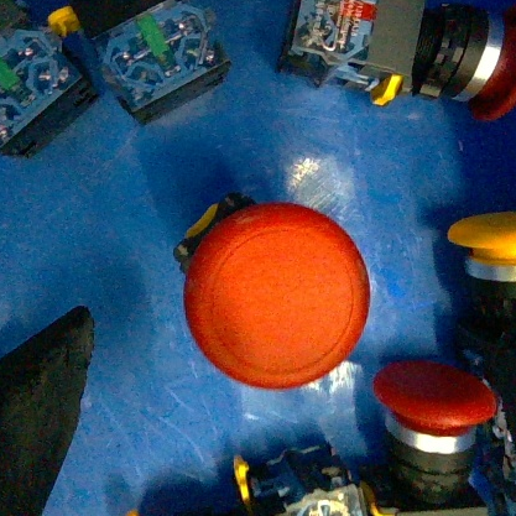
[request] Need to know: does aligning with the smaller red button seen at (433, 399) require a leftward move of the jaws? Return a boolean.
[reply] false
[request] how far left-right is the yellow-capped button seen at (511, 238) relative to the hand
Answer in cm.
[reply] It's 7.3 centimetres right.
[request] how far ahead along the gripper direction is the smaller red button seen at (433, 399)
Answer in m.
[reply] Approximately 0.027 metres.
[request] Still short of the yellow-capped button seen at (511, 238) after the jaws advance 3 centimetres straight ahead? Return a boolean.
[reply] true
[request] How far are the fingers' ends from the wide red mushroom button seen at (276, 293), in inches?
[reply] Distance is 0.4 inches.
